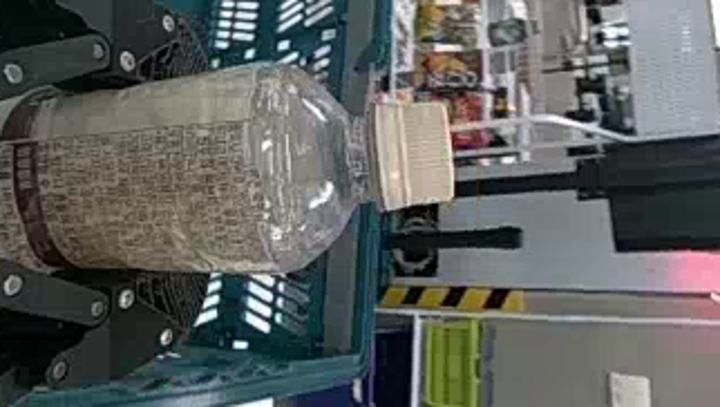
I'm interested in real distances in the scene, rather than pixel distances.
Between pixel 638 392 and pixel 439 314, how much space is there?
0.75 meters

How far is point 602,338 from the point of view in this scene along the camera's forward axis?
5.846 feet

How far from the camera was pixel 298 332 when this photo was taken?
416mm

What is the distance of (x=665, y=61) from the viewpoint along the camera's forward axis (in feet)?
3.99

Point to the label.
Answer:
(144, 191)

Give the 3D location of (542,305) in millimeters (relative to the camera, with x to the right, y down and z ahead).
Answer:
(729, 405, 1923)

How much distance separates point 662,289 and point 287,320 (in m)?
1.75

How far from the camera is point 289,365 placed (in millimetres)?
304

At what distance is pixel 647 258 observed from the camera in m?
1.75

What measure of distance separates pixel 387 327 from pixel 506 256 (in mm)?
583

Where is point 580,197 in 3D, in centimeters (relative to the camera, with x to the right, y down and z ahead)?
(56.6, -1.4, 121.6)

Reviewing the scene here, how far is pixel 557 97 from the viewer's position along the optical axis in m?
6.93

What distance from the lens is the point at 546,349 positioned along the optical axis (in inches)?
73.99

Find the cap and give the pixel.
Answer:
(417, 155)

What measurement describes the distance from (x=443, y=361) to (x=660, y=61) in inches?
47.66

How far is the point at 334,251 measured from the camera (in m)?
0.40

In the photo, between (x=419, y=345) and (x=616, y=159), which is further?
(x=419, y=345)

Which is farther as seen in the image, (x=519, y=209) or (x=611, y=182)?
(x=519, y=209)

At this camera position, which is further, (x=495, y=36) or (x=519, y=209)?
(x=519, y=209)
